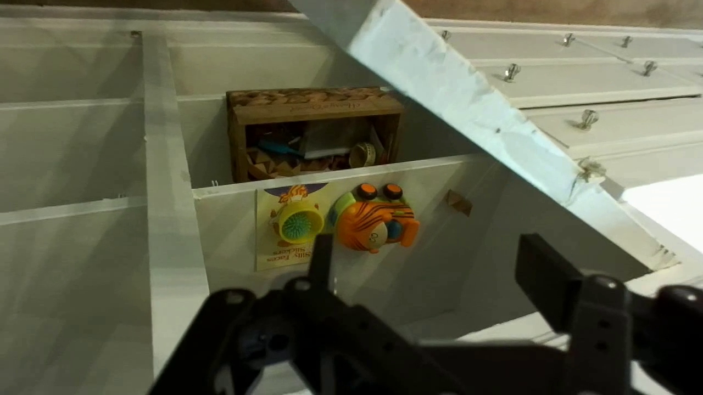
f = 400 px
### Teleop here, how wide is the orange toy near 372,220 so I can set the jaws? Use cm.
11.0 centimetres

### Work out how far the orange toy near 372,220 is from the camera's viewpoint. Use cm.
53.1 centimetres

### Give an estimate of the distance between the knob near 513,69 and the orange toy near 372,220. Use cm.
47.9 centimetres

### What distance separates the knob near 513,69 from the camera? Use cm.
78.9 centimetres

